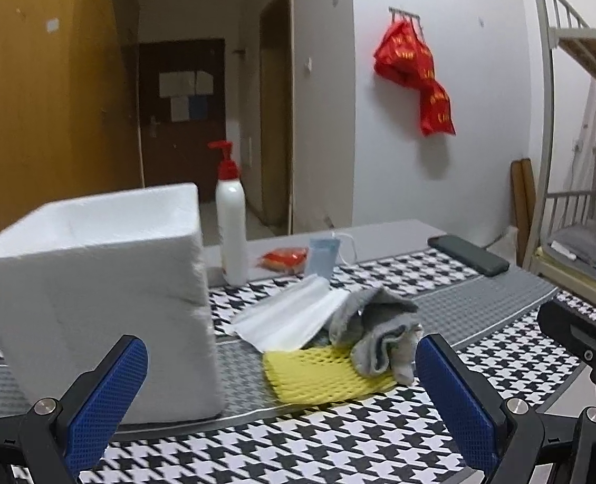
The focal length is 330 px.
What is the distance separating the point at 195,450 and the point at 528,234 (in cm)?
249.3

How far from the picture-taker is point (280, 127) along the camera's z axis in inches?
108.13

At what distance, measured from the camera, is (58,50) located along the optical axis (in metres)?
0.900

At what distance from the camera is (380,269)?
0.500m

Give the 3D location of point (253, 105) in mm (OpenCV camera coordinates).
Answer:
(-417, -1334, 2948)

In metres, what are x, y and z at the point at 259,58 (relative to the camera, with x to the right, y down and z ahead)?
(-0.334, -1.670, 2.609)

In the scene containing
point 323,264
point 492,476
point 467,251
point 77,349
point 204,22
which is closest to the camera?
point 492,476

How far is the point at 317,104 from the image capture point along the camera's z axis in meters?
1.726

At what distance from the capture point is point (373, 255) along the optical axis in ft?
1.801

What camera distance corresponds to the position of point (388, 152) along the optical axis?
1.501m

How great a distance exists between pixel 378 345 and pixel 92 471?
0.845ft

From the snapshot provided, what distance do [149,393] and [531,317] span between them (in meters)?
0.450

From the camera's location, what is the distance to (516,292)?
1.351ft

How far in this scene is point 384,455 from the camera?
19.8 cm

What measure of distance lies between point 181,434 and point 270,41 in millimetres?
2935

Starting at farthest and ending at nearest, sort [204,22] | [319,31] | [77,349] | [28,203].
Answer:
[204,22] → [319,31] → [28,203] → [77,349]

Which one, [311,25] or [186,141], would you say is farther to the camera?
[186,141]

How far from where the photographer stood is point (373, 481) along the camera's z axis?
177 millimetres

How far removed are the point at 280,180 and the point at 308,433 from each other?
279.6 cm

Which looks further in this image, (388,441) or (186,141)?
(186,141)

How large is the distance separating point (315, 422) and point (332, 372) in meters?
0.052

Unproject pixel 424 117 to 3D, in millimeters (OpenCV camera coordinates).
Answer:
(642, -621, 1457)

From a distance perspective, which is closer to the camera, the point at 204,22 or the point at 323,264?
the point at 323,264
